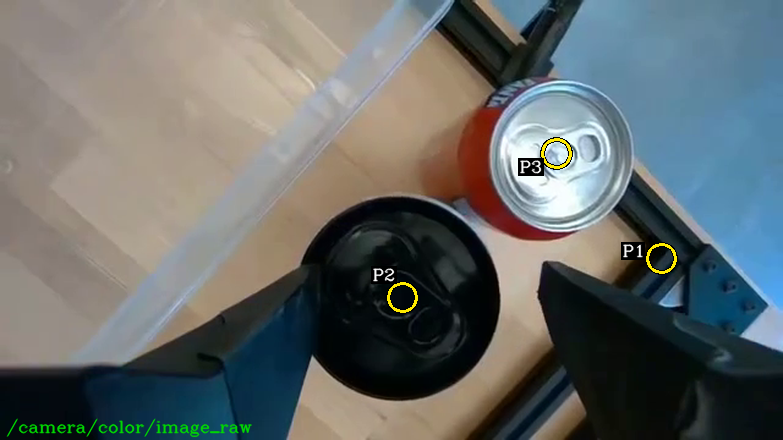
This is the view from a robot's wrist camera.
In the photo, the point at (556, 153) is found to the right of the gripper.
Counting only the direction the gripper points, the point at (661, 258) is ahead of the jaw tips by 139 millimeters.
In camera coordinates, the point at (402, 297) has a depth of 110 millimeters.
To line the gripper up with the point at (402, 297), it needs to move 7 millimeters to the left.
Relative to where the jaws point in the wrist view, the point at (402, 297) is 3 millimeters down.
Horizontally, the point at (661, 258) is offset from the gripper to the right.
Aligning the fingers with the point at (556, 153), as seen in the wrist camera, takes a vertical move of 29 millimeters up.
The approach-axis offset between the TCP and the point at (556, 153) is 43 millimeters.
